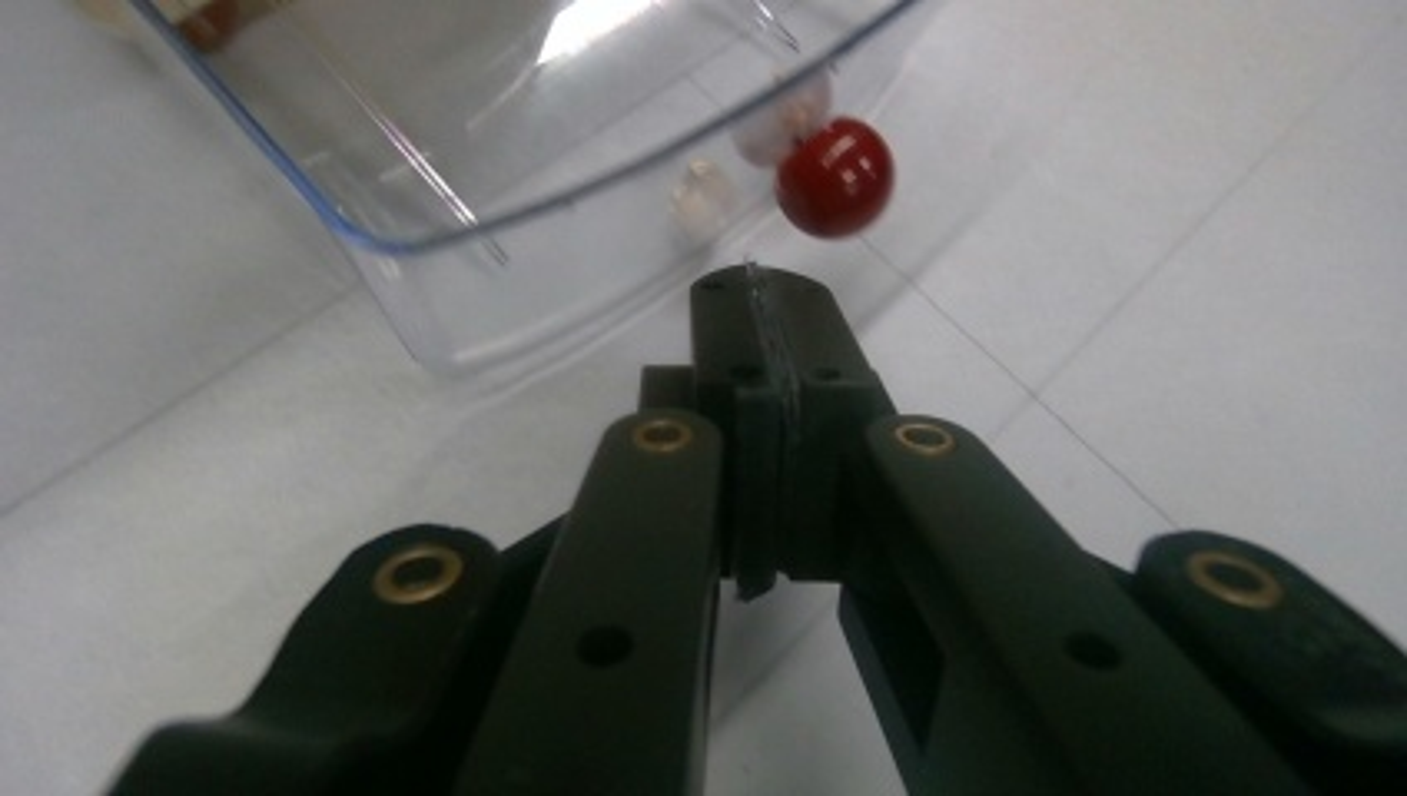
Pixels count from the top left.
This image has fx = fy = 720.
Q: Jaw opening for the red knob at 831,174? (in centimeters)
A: 1.7 centimeters
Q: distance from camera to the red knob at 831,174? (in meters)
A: 0.100 meters
